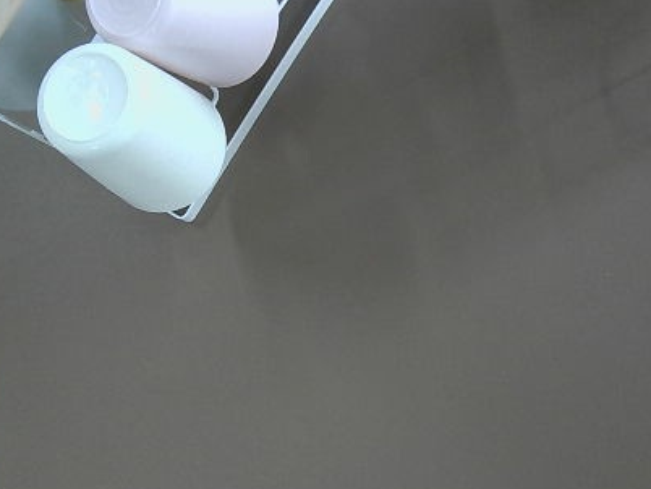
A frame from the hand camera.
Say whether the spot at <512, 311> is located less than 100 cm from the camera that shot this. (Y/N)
Y
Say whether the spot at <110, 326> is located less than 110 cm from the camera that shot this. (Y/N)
Y
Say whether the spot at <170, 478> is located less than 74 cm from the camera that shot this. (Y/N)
Y
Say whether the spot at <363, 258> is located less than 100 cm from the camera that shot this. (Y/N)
Y
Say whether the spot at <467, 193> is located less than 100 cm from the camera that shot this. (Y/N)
Y
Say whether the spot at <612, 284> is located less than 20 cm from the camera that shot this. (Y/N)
N
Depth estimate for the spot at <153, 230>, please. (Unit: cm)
~52 cm
